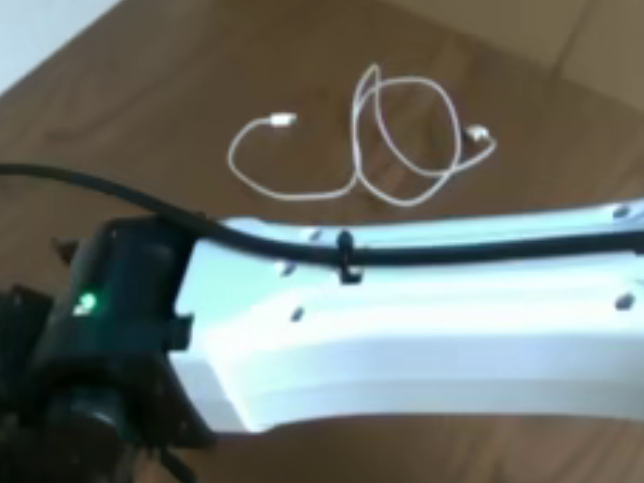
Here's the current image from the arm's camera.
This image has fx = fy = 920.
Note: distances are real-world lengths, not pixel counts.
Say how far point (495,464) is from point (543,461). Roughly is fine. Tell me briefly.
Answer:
roughly 4 cm
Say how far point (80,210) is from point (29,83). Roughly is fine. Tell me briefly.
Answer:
roughly 17 cm
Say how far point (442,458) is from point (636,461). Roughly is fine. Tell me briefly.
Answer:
roughly 15 cm
